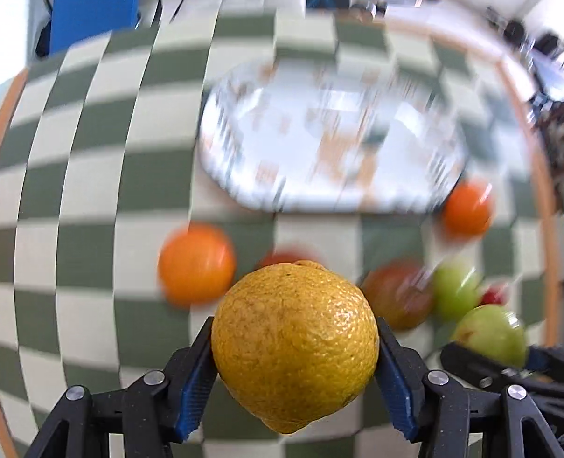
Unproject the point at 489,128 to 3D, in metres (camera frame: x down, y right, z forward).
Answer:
(-0.171, 0.335, 0.357)

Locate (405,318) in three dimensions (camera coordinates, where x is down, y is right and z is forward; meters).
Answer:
(0.083, 0.115, 0.240)

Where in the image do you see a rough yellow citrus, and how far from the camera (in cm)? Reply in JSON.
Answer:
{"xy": [292, 330], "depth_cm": 7.8}

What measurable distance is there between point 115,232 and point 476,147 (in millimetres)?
491

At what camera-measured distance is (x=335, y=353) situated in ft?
0.257

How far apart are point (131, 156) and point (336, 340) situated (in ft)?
1.012

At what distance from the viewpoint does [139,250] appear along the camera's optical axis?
274 millimetres

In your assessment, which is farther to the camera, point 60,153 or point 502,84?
point 502,84

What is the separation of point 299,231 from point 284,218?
0.067 ft

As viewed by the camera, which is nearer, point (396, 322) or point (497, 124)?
point (396, 322)

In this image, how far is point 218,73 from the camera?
321 millimetres

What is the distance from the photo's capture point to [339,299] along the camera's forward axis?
0.088 meters

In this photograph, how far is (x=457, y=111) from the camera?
353mm

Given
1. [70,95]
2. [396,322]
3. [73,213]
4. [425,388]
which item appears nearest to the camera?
[425,388]

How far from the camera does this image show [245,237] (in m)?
0.288

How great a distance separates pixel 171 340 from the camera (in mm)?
260

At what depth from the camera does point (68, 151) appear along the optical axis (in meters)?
0.285

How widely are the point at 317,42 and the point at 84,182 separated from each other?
1.184 feet

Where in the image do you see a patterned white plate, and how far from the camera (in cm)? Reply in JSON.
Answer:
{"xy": [329, 144], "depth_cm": 31.0}

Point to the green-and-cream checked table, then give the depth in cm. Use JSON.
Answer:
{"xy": [73, 190], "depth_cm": 27.7}
